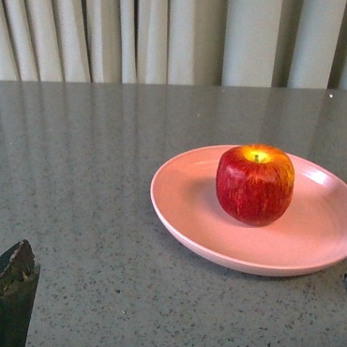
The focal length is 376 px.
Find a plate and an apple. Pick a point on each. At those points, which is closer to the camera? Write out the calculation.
Plate: at (198, 208), depth ~ 36.8 cm
Apple: at (254, 184), depth ~ 31.0 cm
Comparison: 31.0 < 36.8
Closer: apple
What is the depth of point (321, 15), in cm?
66.0
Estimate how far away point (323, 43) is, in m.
0.68
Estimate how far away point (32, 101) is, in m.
0.64
